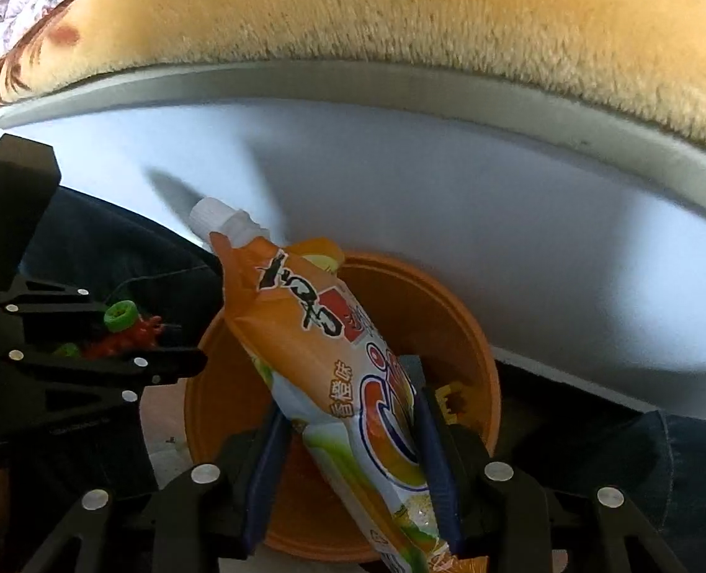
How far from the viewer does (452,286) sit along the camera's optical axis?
317mm

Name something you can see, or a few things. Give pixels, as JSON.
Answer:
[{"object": "white cap", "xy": [218, 219]}]

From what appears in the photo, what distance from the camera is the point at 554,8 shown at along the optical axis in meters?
0.069

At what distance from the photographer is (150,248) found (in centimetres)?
31.9

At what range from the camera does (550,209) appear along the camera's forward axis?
173mm

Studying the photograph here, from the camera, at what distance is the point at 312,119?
0.648 feet

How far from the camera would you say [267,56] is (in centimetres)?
12.7

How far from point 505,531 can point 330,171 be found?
226 millimetres

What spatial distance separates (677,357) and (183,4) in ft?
1.257

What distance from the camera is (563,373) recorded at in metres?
0.359

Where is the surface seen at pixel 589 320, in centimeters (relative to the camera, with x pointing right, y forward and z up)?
(17.9, 25.0, -2.4)

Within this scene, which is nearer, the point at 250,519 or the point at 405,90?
the point at 250,519

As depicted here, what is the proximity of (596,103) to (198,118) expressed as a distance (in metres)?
0.247

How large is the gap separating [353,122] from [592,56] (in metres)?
0.131

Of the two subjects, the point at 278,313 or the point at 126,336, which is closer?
the point at 278,313

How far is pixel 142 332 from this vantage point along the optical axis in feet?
0.624

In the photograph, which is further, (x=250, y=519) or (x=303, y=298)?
(x=303, y=298)

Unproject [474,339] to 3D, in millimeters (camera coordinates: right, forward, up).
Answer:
(86, 260, -37)
